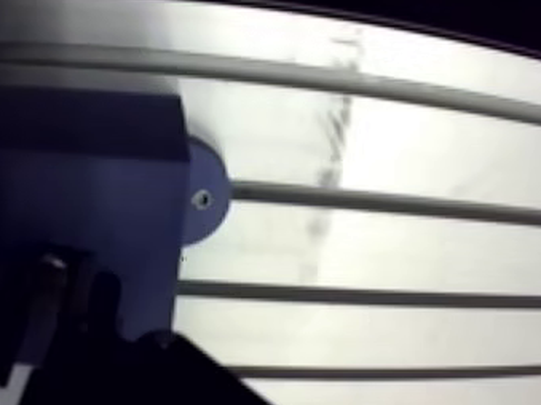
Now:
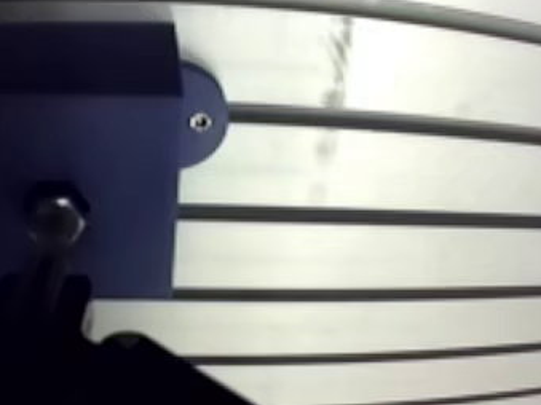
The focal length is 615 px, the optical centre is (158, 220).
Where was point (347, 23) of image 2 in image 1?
[346, 101]
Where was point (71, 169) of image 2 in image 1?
[68, 234]
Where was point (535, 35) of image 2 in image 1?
[533, 116]
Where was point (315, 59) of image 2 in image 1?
[313, 138]
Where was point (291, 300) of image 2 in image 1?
[280, 378]
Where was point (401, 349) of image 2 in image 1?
out of view
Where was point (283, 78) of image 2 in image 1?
[282, 156]
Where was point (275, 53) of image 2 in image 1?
[275, 130]
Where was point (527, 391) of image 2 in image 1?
out of view
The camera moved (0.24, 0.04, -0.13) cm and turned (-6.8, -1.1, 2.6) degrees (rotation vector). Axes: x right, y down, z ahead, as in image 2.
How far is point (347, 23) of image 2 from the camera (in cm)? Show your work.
In image 1: (346, 101)
Lens distortion: too large to triangulate
Depth: about 22.2 cm
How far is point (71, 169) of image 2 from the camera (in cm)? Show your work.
In image 1: (68, 234)
Lens distortion: small
Corrected for the turn = (68, 234) rotated by (6.8, 1.1, -2.6) degrees = (79, 165)
Disparity in x = 79 - 71 = 8 px, too small to triangulate
Depth: about 18.1 cm
